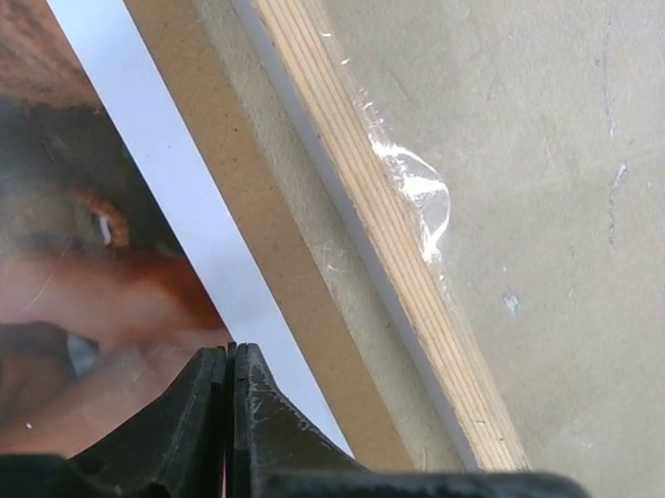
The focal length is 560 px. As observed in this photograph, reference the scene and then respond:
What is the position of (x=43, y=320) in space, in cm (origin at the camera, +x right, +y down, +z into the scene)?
(-8.0, 2.0, 14.5)

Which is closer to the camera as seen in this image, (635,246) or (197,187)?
(197,187)

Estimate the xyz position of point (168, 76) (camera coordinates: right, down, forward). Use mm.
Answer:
(-43, -45, 142)

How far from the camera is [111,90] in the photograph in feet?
0.446

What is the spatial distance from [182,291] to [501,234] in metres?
0.103

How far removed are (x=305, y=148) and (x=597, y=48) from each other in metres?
0.096

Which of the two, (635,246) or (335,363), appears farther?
(635,246)

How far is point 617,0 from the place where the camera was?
0.180 m

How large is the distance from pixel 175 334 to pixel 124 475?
0.097 m

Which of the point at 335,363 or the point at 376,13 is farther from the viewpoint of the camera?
the point at 335,363

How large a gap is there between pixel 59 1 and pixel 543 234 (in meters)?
0.159

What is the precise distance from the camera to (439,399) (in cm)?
18.3

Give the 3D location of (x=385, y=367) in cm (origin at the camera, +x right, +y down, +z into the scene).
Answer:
(1.7, 3.9, 18.7)

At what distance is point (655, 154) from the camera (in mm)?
199

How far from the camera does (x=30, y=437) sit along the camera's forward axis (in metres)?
0.152

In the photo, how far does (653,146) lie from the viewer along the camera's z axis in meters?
0.198

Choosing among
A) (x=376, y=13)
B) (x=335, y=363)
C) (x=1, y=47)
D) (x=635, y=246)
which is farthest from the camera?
(x=635, y=246)

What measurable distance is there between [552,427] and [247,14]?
0.179 metres

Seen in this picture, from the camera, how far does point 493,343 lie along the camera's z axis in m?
0.198

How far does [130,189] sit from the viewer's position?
14.4 cm

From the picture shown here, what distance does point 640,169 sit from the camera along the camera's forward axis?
19.9cm

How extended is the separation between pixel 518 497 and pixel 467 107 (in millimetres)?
154

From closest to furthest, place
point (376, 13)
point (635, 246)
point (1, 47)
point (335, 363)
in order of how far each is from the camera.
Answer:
point (1, 47) < point (376, 13) < point (335, 363) < point (635, 246)
